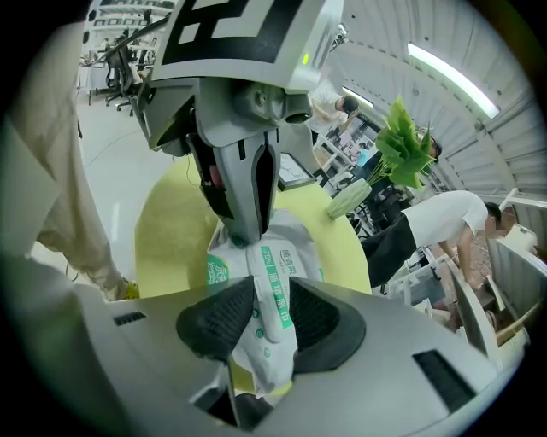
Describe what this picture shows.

A fisheye view shows gripper jaws at a white and green package on a yellow surface, with another gripper device above it, a leafy plant nearby and people in a busy room behind.

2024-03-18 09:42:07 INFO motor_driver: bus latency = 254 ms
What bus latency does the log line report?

The log line reports a bus latency of 254 ms.

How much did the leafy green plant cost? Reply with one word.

Unknown

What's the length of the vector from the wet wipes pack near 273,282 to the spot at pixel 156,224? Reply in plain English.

Measured in 3D, the distance from the wet wipes pack near 273,282 to the spot at pixel 156,224 is 13.7 cm.

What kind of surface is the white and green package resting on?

It is resting on a yellow, rounded surface.

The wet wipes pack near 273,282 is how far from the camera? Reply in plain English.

The camera is separated from the wet wipes pack near 273,282 by 11.4 cm.

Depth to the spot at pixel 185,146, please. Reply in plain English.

Seen from the camera, the spot at pixel 185,146 lies at a depth of 10.1 cm.

